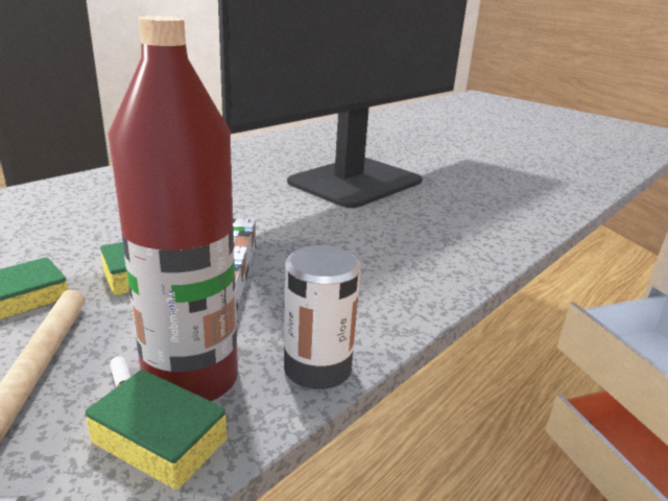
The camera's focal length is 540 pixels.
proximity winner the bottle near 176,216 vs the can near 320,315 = the bottle
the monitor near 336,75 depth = 87 centimeters
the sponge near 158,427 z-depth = 41 centimeters
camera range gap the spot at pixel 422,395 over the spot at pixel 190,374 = 136 centimeters
